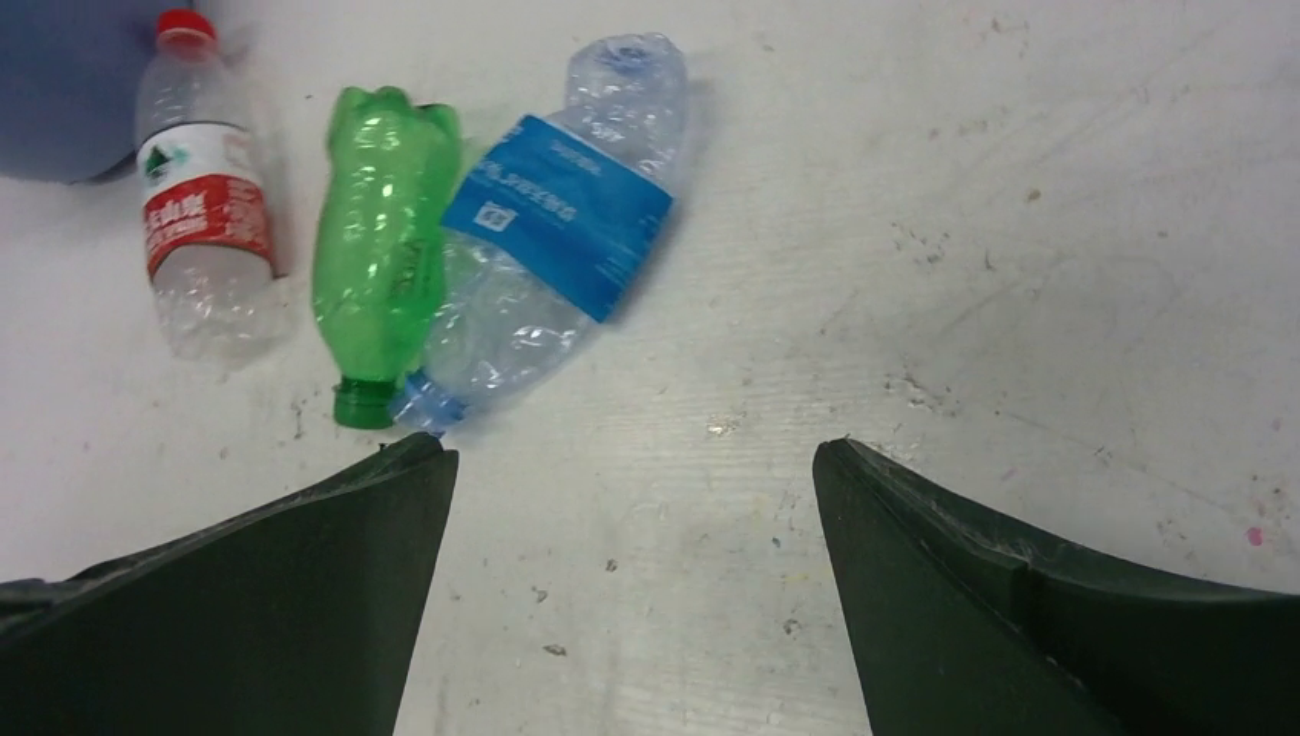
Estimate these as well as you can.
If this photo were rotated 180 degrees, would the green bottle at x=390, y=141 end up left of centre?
No
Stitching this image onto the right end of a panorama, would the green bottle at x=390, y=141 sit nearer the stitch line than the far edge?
Yes
